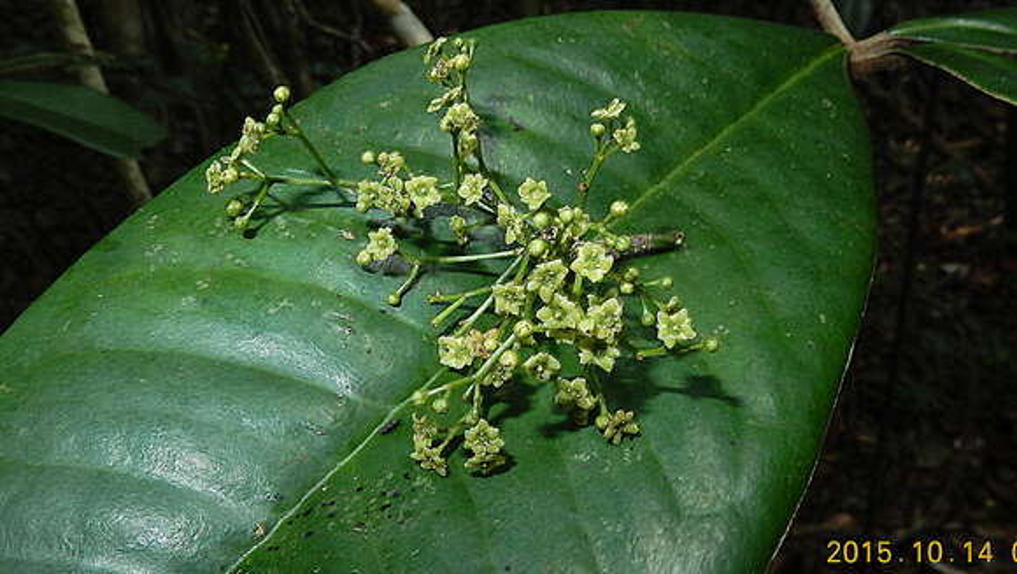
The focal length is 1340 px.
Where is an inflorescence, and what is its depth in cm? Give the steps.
Pixel: (528, 288)
Opposite edges: (279, 88), (637, 425)
Span in pixels = √((637 − 279)² + (425 − 88)²) = 492 px
Actual span ≈ 8.0 cm
Depth = focal length × actual span ÷ span in pixels = 1340 × 8.0 ÷ 492 = 21.8 cm
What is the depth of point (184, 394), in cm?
21.2
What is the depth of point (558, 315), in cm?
21.0
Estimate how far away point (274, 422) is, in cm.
21.0
